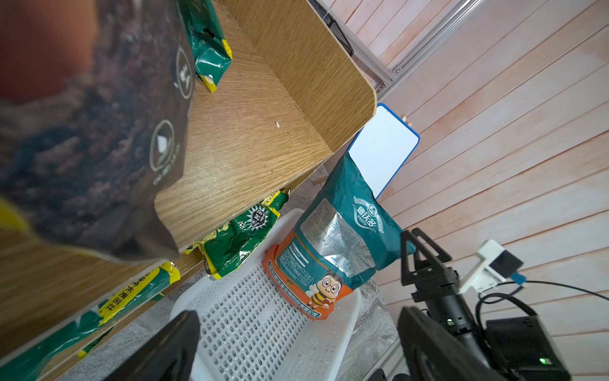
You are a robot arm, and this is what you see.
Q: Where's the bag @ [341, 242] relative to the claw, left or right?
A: right
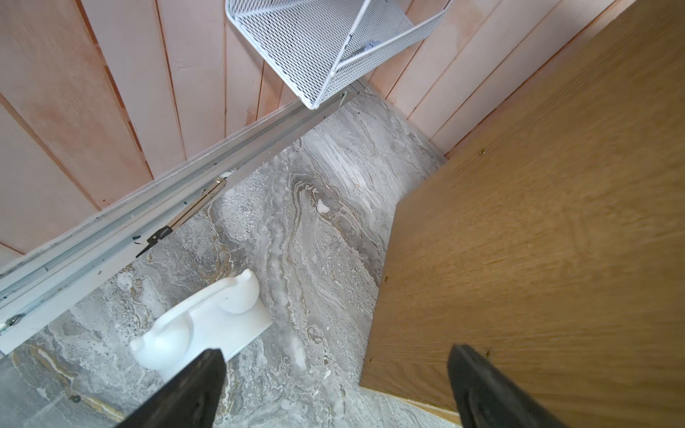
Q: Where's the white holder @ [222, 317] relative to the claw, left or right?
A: left
